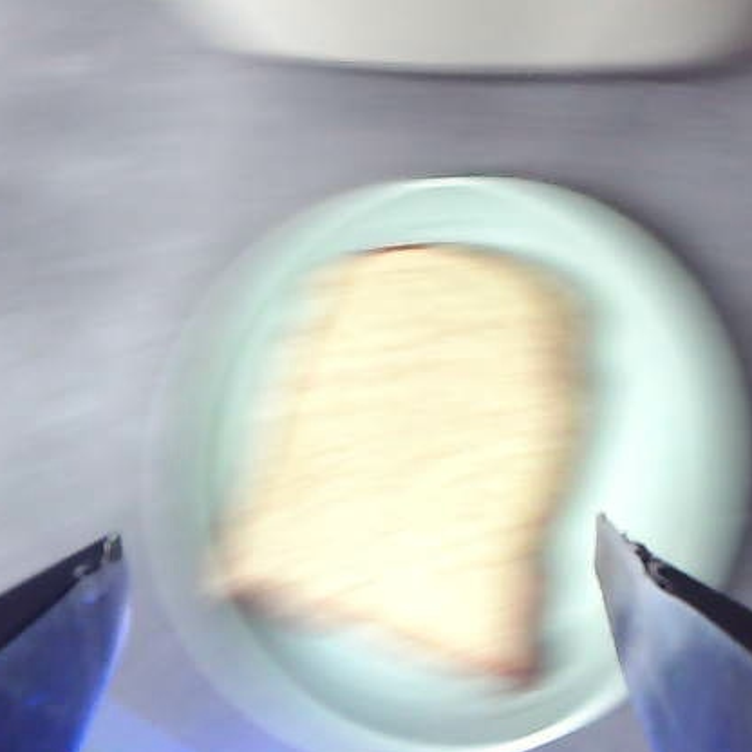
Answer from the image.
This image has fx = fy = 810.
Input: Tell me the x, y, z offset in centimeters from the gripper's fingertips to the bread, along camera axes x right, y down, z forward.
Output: (1.1, 0.5, 13.7)
